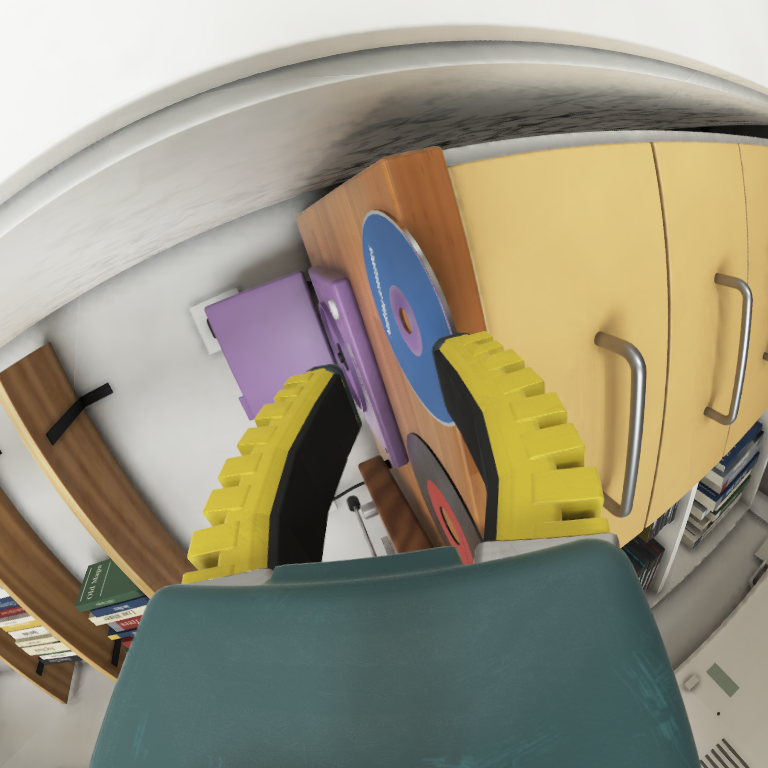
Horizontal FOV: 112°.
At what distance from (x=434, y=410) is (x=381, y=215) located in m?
0.11

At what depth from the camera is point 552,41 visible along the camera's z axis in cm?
11.6

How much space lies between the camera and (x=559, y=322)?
210 millimetres

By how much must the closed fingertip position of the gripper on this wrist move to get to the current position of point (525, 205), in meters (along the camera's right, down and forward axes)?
(0.068, -0.094, 0.038)

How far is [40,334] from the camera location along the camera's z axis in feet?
1.56

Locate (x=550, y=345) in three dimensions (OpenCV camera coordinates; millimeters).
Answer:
(96, -22, 213)

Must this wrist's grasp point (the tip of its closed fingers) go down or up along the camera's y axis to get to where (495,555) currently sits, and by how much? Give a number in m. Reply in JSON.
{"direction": "down", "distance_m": 0.024}

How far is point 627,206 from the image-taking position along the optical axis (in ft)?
0.65

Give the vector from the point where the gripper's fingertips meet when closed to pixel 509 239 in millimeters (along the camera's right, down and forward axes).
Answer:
(59, -75, 42)

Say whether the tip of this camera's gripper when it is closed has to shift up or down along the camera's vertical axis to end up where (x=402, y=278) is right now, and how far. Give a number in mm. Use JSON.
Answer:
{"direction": "up", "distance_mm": 52}

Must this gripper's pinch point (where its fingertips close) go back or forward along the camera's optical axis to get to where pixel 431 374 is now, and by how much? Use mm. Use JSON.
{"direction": "forward", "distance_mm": 57}

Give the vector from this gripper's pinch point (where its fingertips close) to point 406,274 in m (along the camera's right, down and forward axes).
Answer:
(0.006, -0.051, 0.031)

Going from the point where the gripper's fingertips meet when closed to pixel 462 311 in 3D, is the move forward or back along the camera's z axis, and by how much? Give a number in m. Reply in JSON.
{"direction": "forward", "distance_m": 0.040}

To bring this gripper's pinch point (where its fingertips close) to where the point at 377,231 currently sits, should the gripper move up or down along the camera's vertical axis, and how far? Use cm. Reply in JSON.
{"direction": "up", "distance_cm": 7.8}

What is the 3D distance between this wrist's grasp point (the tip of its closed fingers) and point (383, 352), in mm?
170

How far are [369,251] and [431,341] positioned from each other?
0.244 ft

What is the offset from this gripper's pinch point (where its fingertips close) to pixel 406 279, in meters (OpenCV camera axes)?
(0.006, -0.050, 0.034)

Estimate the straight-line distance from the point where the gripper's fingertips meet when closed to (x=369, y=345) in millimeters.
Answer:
206

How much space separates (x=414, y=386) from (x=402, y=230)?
0.11 metres

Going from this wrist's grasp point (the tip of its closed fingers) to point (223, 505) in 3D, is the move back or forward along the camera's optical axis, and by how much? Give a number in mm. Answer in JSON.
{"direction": "back", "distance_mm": 55}
